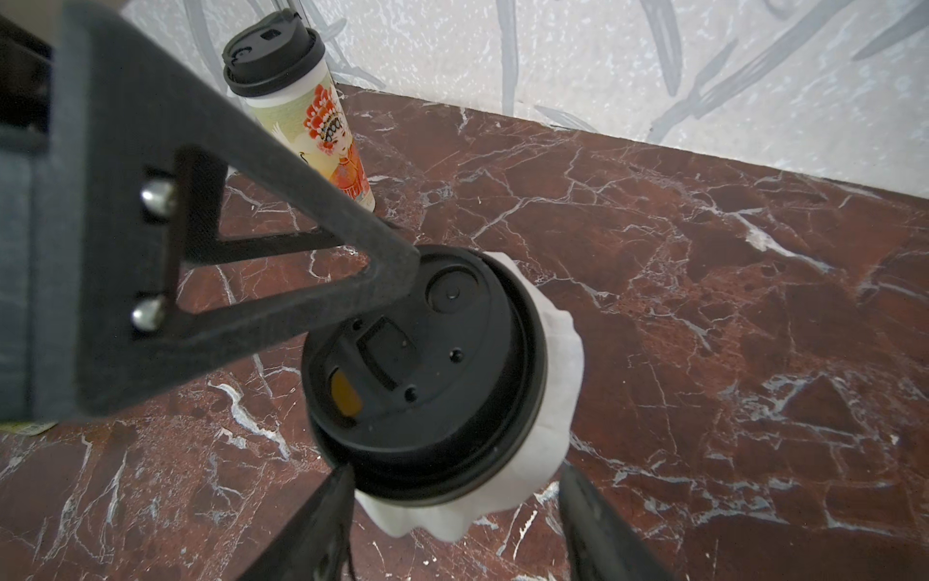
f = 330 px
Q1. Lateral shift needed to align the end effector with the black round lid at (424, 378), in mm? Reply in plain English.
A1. Compared with the fingertips, the black round lid at (424, 378) sits off to the side by 10mm left.

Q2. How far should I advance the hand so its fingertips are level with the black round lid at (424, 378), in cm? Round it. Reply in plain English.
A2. The forward offset of the black round lid at (424, 378) from the gripper's fingertips along the tool axis is 2cm.

